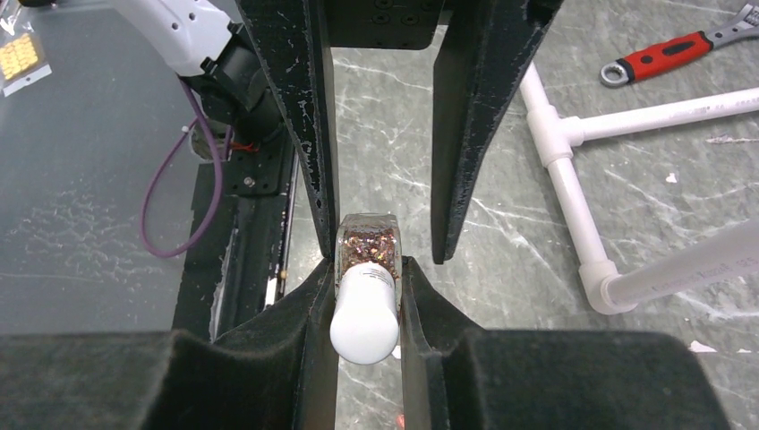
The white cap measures 0.6 inches across.
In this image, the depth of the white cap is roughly 3.4 inches.
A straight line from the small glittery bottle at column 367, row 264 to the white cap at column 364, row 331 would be 1.2 inches long.
